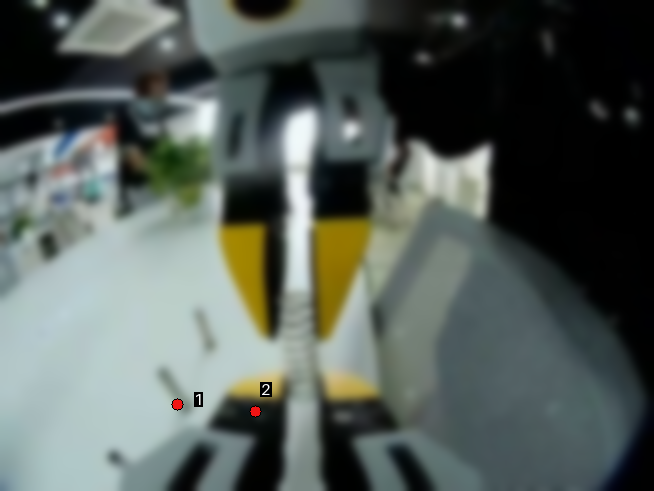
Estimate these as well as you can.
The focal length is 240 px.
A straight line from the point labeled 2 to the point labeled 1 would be 19.3 cm long.
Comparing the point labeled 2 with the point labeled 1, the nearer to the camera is the point labeled 2.
